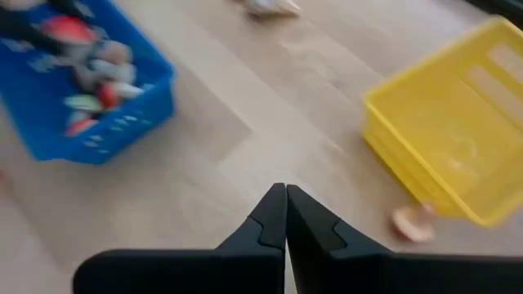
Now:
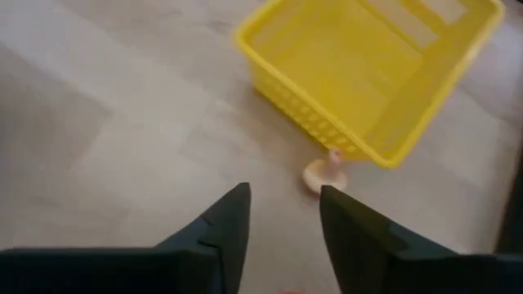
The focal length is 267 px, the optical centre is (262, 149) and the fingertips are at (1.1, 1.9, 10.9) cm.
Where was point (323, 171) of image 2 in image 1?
[413, 217]
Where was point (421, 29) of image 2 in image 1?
out of view
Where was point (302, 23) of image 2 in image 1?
[416, 94]
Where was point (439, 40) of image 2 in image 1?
out of view
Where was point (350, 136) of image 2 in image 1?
[450, 193]
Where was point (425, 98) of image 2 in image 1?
out of view
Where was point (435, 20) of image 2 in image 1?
out of view
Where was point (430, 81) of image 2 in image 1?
out of view
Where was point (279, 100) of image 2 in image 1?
[384, 150]
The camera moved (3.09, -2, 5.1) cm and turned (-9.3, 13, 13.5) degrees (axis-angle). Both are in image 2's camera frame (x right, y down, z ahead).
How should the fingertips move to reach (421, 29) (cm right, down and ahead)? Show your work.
Same point in image 1: out of view, so can't triangulate
Depth by eye ~ 21.7 cm
Right of the camera = (x - centre x) * depth / focal length = (421 - 262) * 21.7 / 267 = 12.9 cm
Down from the camera = (y - centre y) * depth / focal length = (29 - 149) * 21.7 / 267 = -9.8 cm
Offset = (right, down, depth) - fingertips = (12.9, -9.8, 21.7) - (1.1, 1.9, 10.9) = (11.8, -11.7, 10.8) cm
Between the fingers? no
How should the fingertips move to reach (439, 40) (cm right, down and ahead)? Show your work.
Same point in image 1: out of view, so can't triangulate
Depth by eye ~ 21.3 cm
Right of the camera ~ 14.3 cm
Down from the camera ~ -8.8 cm
Offset = (right, down, depth) - fingertips = (14.3, -8.8, 21.3) - (1.1, 1.9, 10.9) = (13.2, -10.7, 10.4) cm
Between the fingers? no
